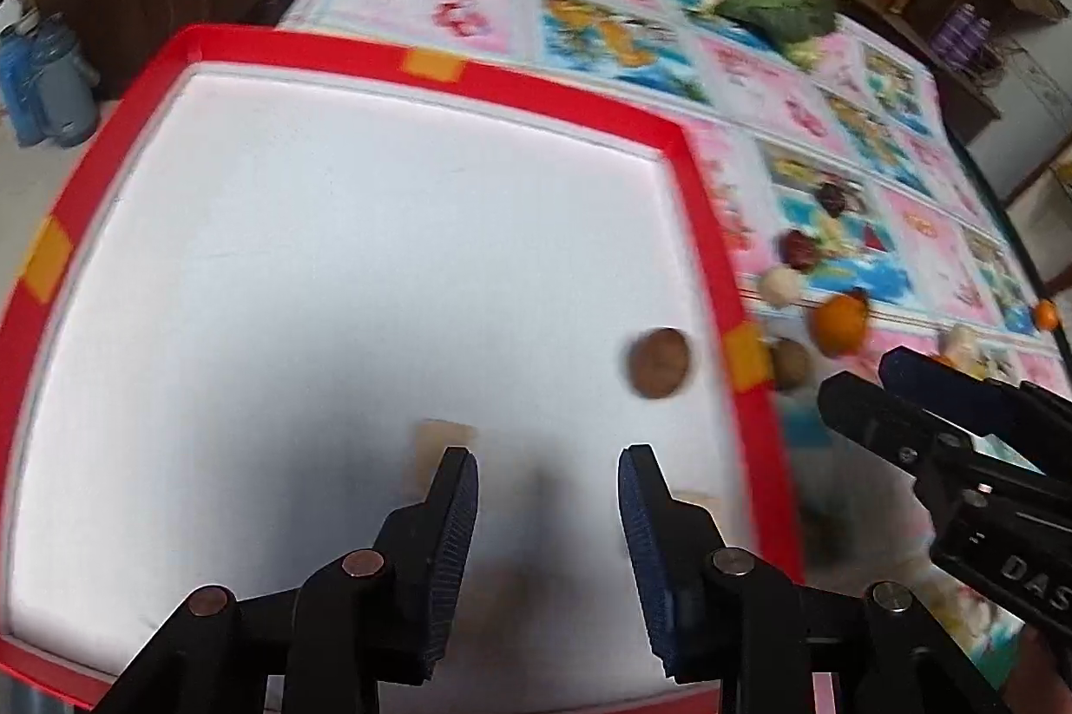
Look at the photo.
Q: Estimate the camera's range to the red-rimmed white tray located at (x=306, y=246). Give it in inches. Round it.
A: 7 inches
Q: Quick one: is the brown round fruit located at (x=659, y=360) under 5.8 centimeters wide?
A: yes
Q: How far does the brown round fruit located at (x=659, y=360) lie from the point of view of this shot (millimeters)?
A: 190 millimeters
